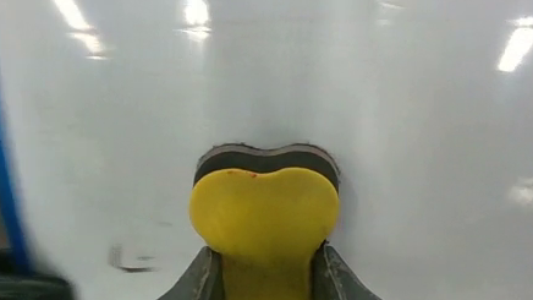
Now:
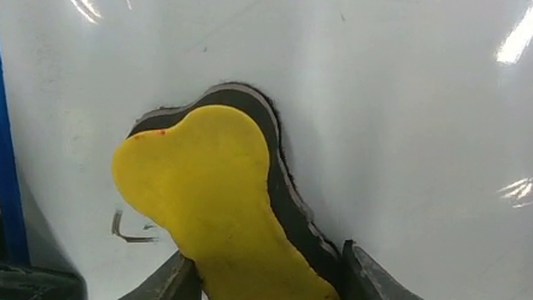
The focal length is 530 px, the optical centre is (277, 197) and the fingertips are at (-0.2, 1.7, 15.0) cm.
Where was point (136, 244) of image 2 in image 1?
[135, 273]
